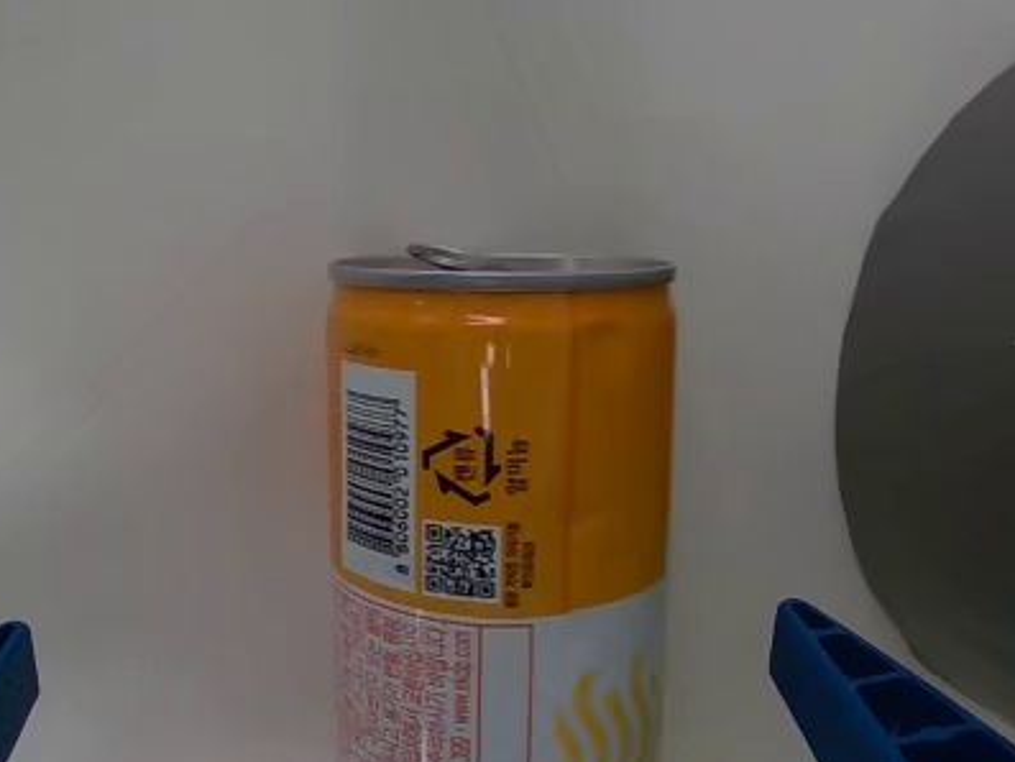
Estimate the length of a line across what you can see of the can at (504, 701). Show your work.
Actual span ≈ 4.7 cm
Edge pixels: (338, 701), (658, 701)
Apparent span = 658 − 338 = 320 px
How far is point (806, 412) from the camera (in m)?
0.20
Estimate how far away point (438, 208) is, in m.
0.18
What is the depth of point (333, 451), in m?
0.15
